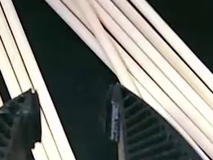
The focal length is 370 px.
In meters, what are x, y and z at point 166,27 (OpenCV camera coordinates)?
(0.030, -0.027, 0.189)

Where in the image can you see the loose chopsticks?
(74,13)

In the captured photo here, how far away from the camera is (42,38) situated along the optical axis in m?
0.18

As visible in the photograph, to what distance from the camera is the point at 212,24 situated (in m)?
0.20

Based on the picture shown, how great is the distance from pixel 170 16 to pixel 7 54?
0.279ft

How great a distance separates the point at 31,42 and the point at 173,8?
7.5cm

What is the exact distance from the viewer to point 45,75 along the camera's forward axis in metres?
0.18

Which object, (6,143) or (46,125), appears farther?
(46,125)

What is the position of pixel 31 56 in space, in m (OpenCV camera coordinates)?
(-0.036, -0.011, 0.176)

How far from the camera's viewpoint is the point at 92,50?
18.4 centimetres

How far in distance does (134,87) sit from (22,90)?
0.173 ft

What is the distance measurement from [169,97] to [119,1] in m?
0.05

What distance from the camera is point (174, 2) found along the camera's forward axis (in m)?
0.20

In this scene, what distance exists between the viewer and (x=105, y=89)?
180mm

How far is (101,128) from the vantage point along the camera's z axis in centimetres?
17.6

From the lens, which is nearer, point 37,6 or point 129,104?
point 129,104

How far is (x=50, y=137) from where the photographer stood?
17.1 cm
